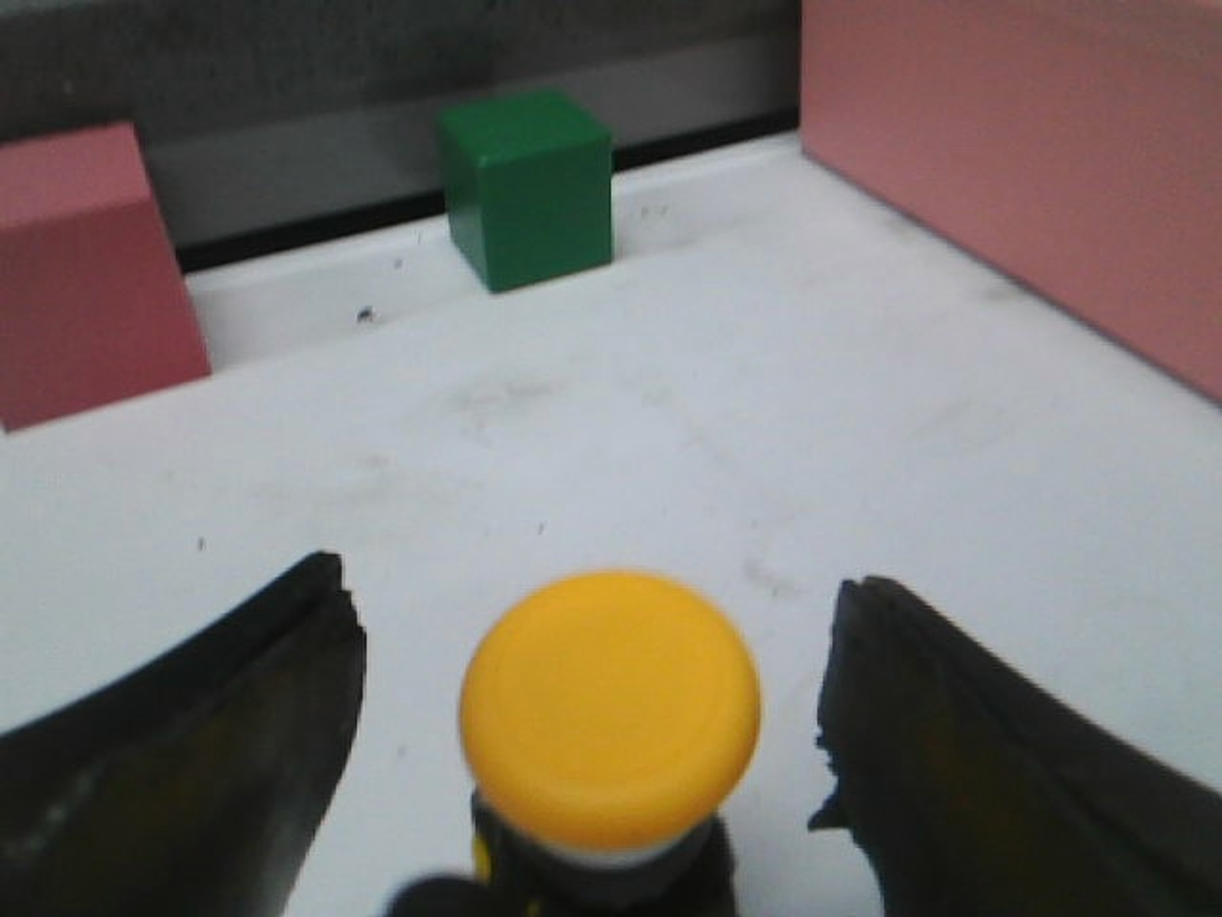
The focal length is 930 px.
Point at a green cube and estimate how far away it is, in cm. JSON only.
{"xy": [524, 157], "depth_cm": 31.0}
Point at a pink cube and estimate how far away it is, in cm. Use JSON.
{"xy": [100, 329], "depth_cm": 27.6}
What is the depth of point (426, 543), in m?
0.242
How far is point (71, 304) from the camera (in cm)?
26.9
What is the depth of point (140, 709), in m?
0.076
